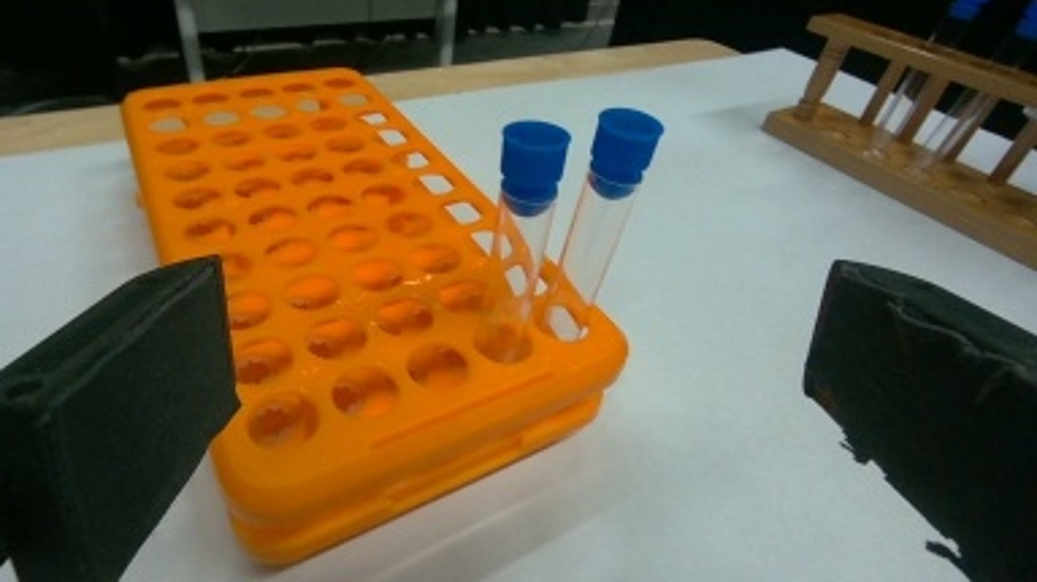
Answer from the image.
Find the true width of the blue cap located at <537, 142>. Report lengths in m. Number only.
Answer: 0.014
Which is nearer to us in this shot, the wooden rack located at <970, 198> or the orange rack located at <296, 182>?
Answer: orange rack
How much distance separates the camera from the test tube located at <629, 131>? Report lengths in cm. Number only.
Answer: 14.4
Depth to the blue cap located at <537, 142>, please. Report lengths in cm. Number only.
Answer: 14.3
